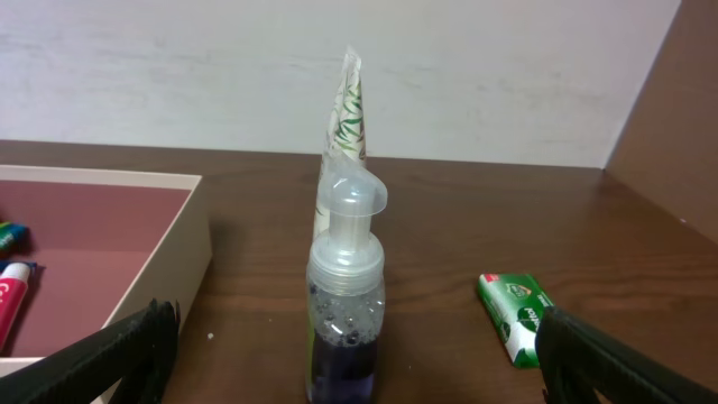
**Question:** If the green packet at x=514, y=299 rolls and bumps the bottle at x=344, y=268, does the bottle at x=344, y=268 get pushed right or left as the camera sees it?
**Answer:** left

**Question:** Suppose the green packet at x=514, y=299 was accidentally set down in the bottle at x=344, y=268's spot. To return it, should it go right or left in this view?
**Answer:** right

